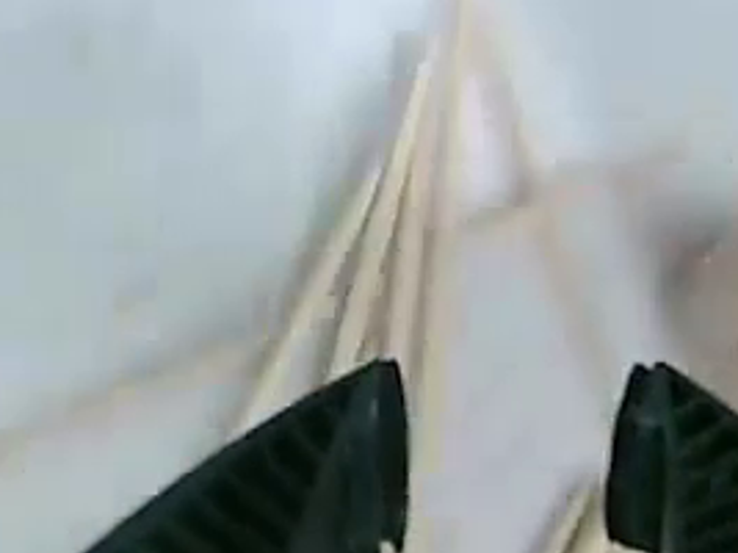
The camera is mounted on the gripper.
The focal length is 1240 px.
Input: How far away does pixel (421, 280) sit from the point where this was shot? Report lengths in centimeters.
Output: about 29.5 cm
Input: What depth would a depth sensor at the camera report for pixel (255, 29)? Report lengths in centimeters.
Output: about 31.7 cm
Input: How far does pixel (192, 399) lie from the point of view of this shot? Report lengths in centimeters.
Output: about 28.8 cm
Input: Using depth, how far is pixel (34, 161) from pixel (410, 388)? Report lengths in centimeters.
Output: about 10.5 cm
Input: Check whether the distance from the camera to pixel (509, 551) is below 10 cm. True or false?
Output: false
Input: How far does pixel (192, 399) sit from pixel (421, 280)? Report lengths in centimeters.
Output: about 5.9 cm
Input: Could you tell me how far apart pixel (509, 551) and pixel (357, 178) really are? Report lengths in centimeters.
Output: about 9.6 cm
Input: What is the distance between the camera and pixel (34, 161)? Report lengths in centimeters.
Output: about 30.6 cm
